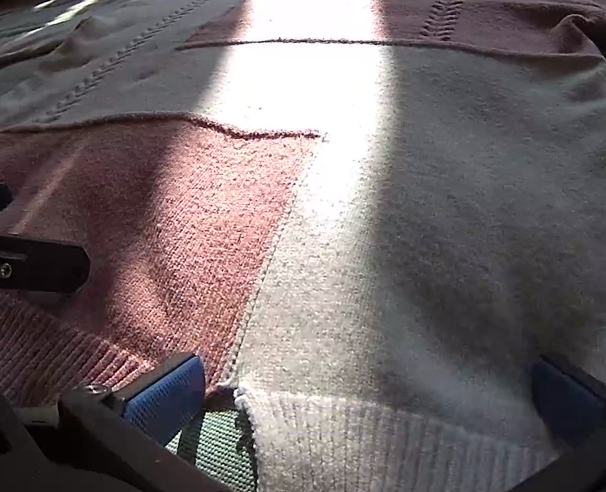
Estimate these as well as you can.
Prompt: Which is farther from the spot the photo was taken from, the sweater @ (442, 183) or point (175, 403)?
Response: the sweater @ (442, 183)

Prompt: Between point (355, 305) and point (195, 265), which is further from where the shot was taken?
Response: point (195, 265)

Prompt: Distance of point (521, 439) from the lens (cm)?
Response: 11.5 cm

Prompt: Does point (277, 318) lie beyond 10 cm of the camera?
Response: yep

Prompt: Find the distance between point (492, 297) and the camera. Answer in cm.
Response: 15.1 cm

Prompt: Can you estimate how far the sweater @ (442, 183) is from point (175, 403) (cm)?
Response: 13.0 cm

